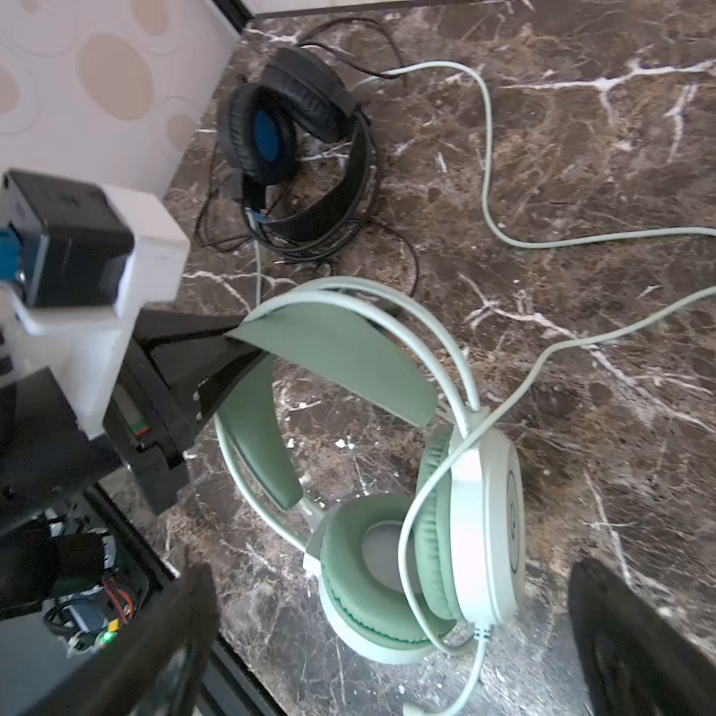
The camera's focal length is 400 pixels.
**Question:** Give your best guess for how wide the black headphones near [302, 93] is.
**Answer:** The black headphones near [302, 93] is approximately 16.9 cm in width.

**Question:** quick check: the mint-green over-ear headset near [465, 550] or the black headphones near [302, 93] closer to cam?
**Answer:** In the comparison between the mint-green over-ear headset near [465, 550] and the black headphones near [302, 93], the closer to the camera is the mint-green over-ear headset.

